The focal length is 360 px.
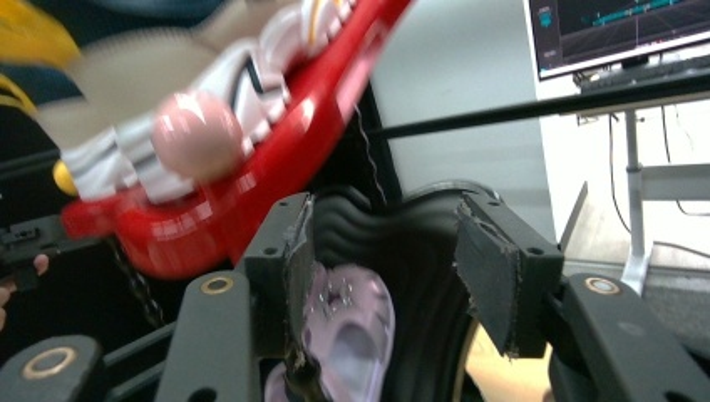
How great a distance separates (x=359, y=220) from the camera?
1.336ft

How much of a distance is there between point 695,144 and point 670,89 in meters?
1.034

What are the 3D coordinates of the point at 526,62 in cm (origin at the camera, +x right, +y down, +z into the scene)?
(67.2, -53.8, 140.1)

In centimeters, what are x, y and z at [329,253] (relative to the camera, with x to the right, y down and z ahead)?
(-2.7, 5.7, 39.9)

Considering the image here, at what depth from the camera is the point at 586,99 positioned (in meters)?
0.834

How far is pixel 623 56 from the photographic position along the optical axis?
1.248 metres

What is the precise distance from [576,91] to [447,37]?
0.546 meters

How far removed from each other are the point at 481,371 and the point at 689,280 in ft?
4.504

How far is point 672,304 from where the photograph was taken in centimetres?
122.3

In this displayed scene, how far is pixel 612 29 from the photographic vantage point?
122.9cm

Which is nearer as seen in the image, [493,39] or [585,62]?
[585,62]

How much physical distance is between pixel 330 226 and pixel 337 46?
253 millimetres

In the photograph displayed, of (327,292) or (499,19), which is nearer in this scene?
(327,292)

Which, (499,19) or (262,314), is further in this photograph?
(499,19)

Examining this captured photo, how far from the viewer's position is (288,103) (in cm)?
18.5

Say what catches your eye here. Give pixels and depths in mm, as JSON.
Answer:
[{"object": "monitor", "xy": [622, 27], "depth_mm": 1216}]

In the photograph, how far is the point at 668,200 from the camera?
4.374ft

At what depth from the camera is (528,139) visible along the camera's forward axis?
149.9 cm
